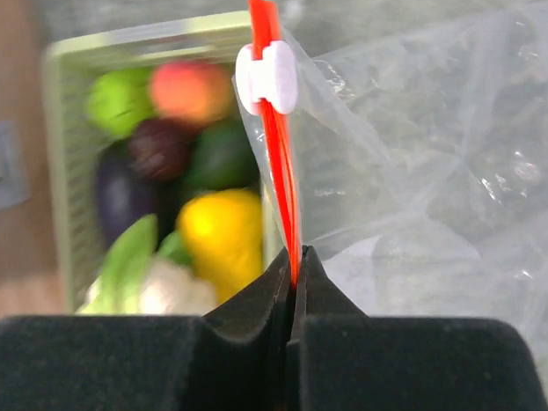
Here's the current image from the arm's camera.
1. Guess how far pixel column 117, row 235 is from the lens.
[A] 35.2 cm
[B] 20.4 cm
A
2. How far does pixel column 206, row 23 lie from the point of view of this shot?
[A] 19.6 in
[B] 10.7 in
B
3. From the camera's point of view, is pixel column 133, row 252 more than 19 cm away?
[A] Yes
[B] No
A
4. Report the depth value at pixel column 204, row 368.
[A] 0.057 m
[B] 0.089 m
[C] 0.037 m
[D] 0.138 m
C
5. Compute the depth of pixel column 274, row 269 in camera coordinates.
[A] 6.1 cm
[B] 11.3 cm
B
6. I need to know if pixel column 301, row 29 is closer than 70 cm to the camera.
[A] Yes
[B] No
A
